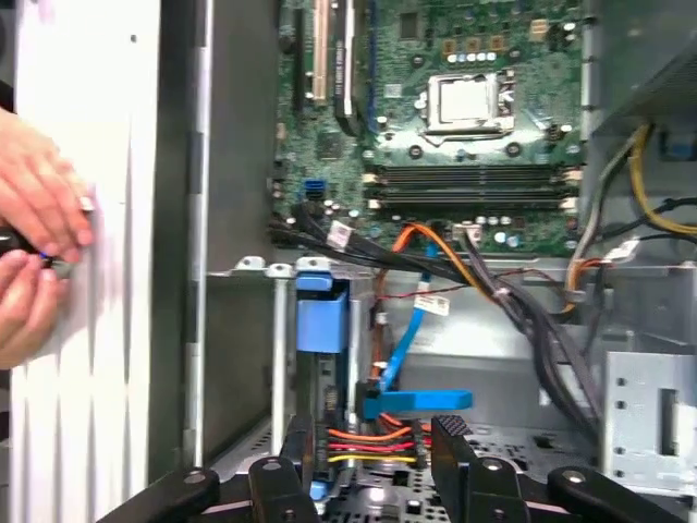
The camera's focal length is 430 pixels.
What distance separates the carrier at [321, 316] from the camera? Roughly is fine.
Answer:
220 millimeters
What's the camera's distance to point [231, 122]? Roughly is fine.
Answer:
261 millimeters
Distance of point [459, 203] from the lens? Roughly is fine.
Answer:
317 millimeters
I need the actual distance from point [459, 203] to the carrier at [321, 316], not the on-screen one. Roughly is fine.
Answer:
154 millimeters
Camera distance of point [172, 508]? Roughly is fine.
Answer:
89 millimeters
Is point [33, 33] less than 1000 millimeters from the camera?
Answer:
yes
